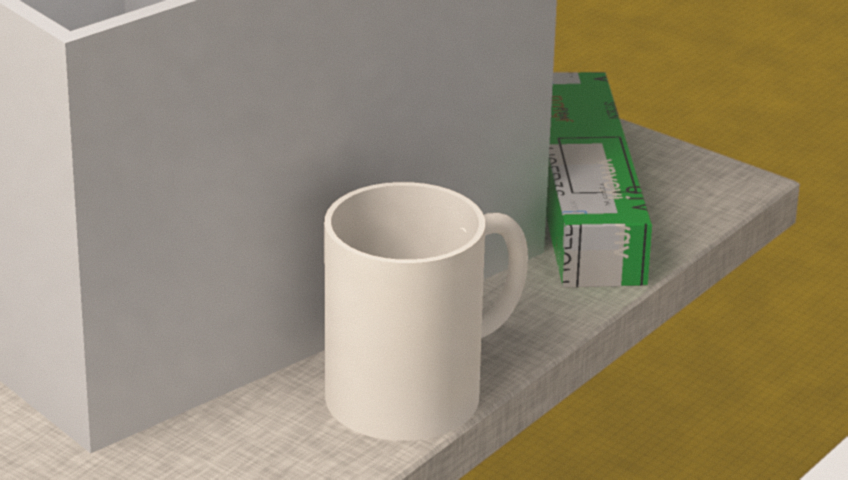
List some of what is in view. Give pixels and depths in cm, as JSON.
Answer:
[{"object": "mug", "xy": [410, 307], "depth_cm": 115.9}]

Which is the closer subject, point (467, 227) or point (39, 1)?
point (467, 227)

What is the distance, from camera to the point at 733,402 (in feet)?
8.024

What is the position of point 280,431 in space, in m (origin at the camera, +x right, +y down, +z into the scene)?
(-0.070, 0.094, 1.204)

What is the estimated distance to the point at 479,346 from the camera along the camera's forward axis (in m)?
1.206

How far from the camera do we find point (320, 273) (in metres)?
1.242

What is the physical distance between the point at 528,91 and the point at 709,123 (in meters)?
1.694

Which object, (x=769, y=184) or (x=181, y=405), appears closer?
(x=181, y=405)

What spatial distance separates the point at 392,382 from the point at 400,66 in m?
0.160

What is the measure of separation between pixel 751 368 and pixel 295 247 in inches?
52.92

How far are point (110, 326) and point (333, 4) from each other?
18.6 centimetres

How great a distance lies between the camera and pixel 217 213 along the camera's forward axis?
1176 millimetres

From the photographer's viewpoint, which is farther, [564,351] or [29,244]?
[564,351]

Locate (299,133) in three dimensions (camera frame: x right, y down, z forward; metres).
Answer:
(-0.060, -0.052, 1.191)

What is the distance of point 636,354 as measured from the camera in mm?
2518

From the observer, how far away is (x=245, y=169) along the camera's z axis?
3.861 ft

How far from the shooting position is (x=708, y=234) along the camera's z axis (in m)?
1.376

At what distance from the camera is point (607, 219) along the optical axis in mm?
1310
